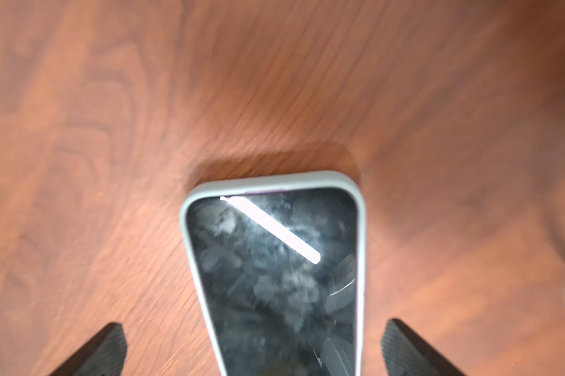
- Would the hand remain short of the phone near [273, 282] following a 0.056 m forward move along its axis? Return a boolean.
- False
